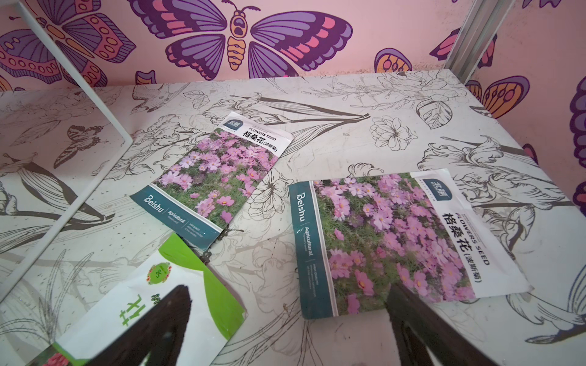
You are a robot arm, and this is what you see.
1. By how much, and which way, is the seed bag @ x=383, y=230 off to the side of the gripper?
8.5 centimetres right.
2. The seed bag @ x=383, y=230: still ahead of the fingertips after they advance 10 centimetres in the direction they face? True or false?
False.
